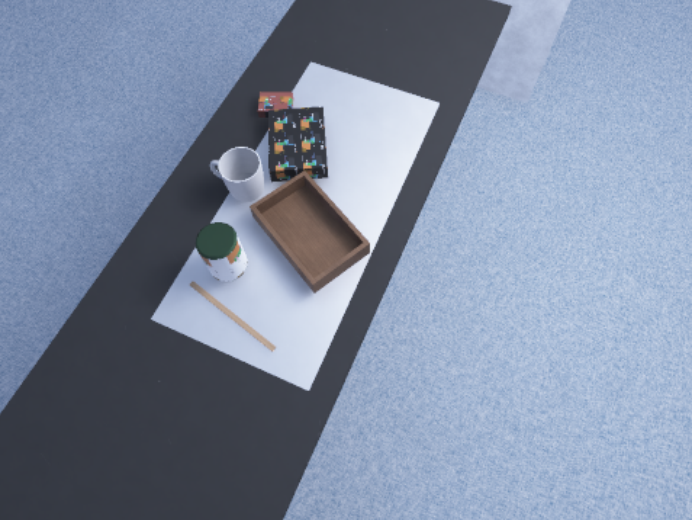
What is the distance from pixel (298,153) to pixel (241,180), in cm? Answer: 15 cm.
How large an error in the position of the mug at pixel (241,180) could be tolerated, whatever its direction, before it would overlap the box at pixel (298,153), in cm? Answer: 1 cm.
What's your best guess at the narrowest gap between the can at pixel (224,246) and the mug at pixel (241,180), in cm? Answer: 10 cm.
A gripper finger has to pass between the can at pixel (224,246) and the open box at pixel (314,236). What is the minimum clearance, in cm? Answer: 6 cm.
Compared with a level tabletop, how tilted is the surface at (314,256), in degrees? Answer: 0°.
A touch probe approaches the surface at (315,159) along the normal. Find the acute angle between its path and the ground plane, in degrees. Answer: 90°.
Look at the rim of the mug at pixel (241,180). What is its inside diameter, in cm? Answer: 8 cm.
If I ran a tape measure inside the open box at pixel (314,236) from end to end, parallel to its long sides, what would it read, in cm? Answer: 19 cm.
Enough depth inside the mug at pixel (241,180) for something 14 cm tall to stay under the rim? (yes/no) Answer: No.
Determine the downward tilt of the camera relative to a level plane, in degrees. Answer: 66°.
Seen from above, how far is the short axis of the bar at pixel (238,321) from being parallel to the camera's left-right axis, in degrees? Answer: 50°.
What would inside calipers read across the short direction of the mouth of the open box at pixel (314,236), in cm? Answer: 12 cm.
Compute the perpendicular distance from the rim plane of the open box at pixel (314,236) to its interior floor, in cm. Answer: 4 cm.
